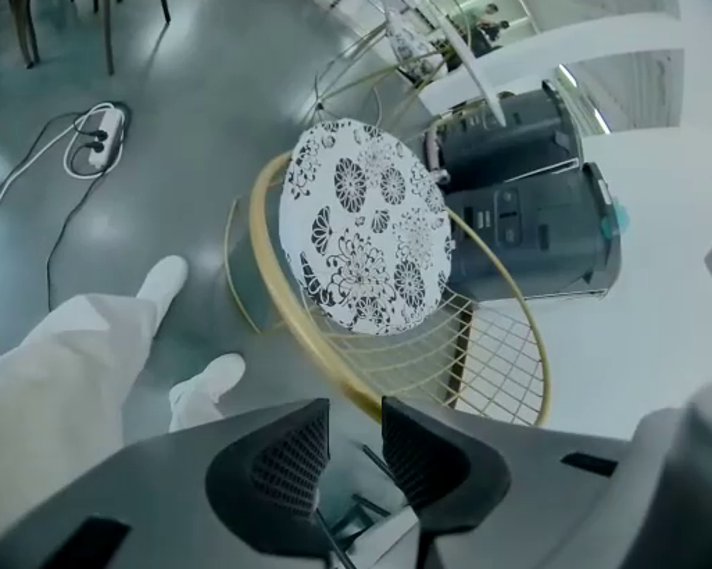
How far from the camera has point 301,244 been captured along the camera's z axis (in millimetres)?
256

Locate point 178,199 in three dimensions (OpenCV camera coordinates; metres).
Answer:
(-0.571, -0.280, 0.537)

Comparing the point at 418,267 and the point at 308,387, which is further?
the point at 308,387

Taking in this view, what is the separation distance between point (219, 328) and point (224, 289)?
126 mm

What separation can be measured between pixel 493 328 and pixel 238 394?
150.7 cm

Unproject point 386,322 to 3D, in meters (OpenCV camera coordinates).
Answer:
(0.050, 0.063, 0.338)

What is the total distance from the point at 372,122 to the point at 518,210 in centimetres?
95.7

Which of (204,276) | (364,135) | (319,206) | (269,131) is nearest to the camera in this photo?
(319,206)

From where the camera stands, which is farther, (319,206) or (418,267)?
(418,267)

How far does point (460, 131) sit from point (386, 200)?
1.380 m

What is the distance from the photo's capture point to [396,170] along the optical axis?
40.2 centimetres

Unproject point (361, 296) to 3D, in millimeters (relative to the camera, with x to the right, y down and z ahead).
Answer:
(8, 18, 319)

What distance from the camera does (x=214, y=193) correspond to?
23.93 inches

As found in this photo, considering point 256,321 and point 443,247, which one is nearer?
point 443,247

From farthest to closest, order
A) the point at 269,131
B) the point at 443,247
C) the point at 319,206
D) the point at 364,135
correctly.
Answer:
the point at 269,131, the point at 443,247, the point at 364,135, the point at 319,206

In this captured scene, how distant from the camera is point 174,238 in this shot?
52.8cm

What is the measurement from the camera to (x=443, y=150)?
127.5 centimetres

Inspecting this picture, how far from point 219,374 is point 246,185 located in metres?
0.638

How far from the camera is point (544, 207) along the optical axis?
719mm

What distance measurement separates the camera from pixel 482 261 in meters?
0.928

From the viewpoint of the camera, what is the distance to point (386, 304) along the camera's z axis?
0.349 m

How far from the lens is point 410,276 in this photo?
40.1 centimetres

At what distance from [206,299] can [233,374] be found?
0.250 metres
